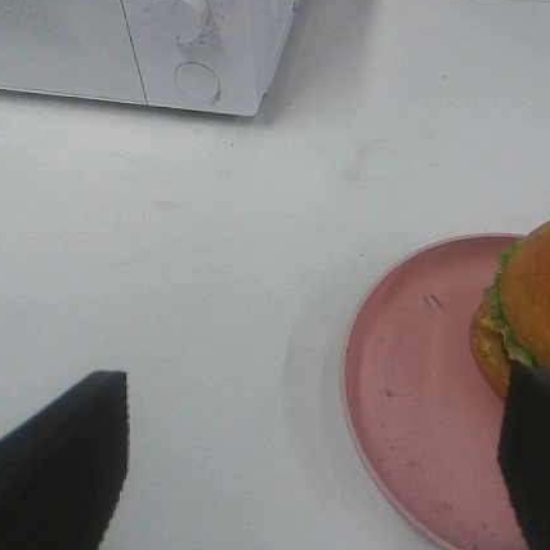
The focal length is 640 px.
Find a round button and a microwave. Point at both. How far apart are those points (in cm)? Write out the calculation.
Round button: pixel (196, 80), depth ≈ 49.7 cm
Microwave: pixel (165, 35), depth ≈ 45.1 cm
Gap in the image plane ≈ 2.3 cm
Depth gap = 49.7 - 45.1 = 4.6 cm
Straight-line distance = sqrt(gap in the image plane^2 + depth gap^2) = sqrt(2.3^2 + 4.6^2) = 5.1 cm
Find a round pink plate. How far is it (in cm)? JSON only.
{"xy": [423, 408], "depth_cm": 36.8}
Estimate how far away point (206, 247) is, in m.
0.450
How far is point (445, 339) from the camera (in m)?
0.397
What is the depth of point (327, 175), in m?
0.498
